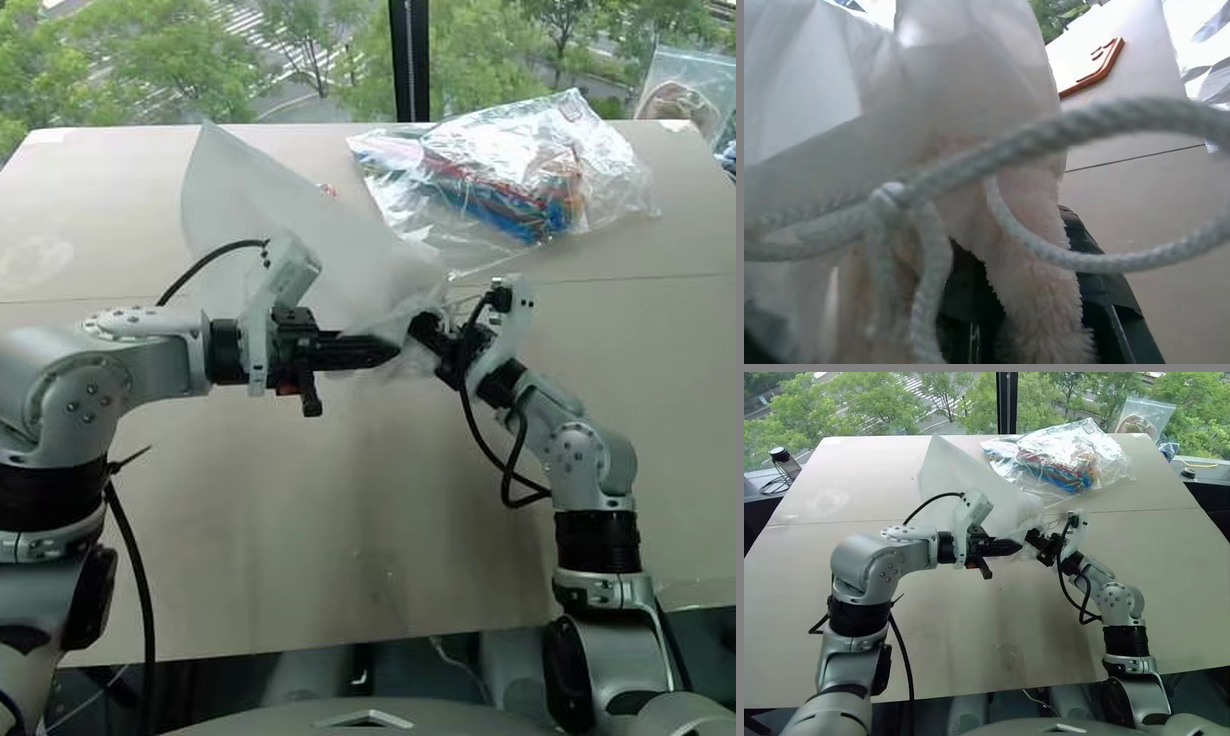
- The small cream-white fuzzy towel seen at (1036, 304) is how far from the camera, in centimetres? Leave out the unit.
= 5.1
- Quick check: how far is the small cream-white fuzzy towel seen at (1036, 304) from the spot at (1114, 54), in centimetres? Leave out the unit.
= 49.4
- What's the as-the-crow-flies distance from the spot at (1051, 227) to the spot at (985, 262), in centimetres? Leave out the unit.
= 1.5
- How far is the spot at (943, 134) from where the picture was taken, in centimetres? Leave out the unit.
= 8.1
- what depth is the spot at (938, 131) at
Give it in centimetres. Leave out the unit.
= 8.2
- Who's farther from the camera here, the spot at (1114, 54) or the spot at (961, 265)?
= spot at (1114, 54)
